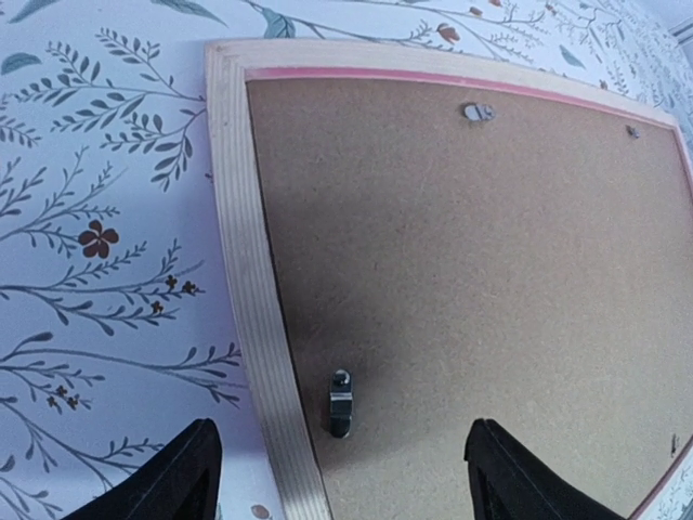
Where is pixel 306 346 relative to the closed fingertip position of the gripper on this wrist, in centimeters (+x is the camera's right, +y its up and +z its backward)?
(-1.3, 2.1, -2.9)

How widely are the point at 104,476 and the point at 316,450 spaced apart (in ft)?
0.267

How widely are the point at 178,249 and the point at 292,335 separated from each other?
5.0 centimetres

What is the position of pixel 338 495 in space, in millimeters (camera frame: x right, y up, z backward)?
(-2, -89, -117)

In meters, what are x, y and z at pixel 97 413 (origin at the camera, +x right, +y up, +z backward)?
(-0.087, -0.056, -0.103)

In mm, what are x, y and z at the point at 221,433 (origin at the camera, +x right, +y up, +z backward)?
(-43, -64, -116)

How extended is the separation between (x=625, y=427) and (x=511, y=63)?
0.801ft

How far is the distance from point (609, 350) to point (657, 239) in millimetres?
112

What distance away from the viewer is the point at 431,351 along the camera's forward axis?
0.136 m

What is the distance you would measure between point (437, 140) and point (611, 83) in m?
0.239

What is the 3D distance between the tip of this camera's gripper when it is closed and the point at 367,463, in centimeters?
3.9

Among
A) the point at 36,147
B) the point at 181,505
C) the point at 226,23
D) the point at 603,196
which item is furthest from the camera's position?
the point at 603,196

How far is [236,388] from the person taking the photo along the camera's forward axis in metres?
0.121

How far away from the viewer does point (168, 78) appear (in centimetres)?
12.7

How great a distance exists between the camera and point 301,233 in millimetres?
128

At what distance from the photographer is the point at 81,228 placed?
110mm

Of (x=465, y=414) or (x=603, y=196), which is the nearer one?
(x=465, y=414)

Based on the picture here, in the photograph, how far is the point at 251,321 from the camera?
0.389 feet

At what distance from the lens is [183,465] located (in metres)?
0.070

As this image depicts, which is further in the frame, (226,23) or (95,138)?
(226,23)

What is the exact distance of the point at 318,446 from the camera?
0.391 feet

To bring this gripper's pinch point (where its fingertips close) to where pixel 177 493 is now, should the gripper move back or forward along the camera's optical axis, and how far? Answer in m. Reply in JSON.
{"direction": "back", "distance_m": 0.028}

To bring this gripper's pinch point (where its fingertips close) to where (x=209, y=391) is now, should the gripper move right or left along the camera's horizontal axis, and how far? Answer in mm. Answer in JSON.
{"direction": "left", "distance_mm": 47}

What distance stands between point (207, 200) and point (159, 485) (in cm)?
9.5

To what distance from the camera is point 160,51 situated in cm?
12.7

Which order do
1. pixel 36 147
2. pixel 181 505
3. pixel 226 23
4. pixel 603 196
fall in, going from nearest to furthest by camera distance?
pixel 181 505 → pixel 36 147 → pixel 226 23 → pixel 603 196
